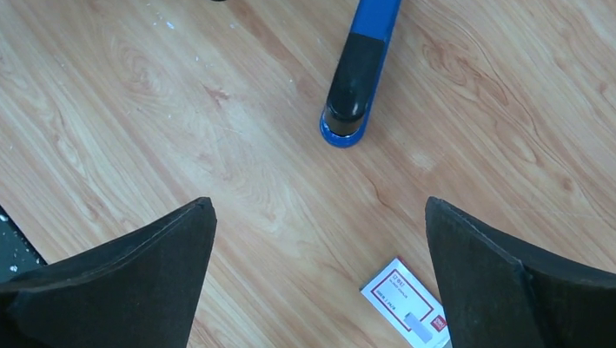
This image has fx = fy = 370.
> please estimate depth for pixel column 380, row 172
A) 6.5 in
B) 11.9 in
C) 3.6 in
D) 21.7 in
B
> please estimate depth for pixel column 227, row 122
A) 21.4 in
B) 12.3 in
B
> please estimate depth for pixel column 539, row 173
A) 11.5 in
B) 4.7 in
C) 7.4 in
A
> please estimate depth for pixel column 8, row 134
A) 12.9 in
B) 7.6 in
A
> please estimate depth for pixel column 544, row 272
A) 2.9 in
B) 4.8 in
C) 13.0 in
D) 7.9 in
A
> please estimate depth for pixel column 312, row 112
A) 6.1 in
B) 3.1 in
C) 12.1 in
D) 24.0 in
C
